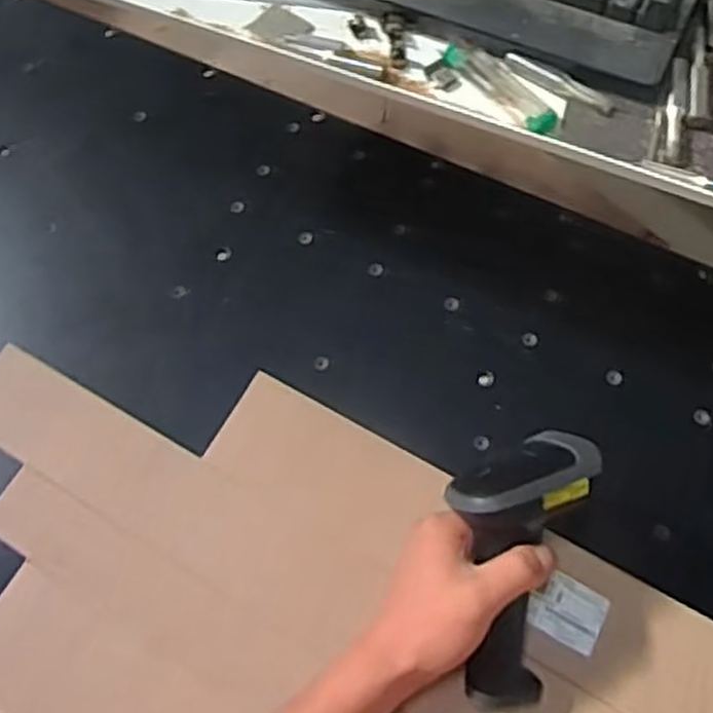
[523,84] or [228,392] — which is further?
[228,392]

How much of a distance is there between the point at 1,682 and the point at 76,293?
0.306 meters

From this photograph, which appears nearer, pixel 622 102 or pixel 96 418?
pixel 622 102

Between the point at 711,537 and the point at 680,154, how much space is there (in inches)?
11.56

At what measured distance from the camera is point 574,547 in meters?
0.611

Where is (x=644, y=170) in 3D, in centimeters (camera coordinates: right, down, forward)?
(16.8, -10.9, 46.6)

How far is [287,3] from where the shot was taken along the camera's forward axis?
546 millimetres

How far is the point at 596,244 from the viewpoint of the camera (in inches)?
27.44

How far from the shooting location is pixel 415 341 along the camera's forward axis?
67.4 cm

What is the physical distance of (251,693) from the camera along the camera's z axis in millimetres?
571

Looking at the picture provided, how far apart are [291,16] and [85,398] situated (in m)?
0.336

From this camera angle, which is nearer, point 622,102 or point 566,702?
point 622,102

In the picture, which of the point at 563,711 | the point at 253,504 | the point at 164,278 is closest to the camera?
the point at 563,711

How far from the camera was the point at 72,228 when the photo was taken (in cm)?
74.5

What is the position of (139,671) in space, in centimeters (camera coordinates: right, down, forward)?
(-14.8, 21.1, 58.1)

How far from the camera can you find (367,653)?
52.2 cm

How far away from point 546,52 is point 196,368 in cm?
36.3

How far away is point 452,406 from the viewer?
2.139 feet

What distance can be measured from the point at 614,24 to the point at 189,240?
404 millimetres

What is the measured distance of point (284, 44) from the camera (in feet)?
1.714

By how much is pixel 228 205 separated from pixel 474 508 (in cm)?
37.0

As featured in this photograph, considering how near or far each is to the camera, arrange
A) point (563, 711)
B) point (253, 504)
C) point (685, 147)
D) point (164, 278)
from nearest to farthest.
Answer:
1. point (685, 147)
2. point (563, 711)
3. point (253, 504)
4. point (164, 278)

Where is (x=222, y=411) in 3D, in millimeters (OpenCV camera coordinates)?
(-105, 41, 644)
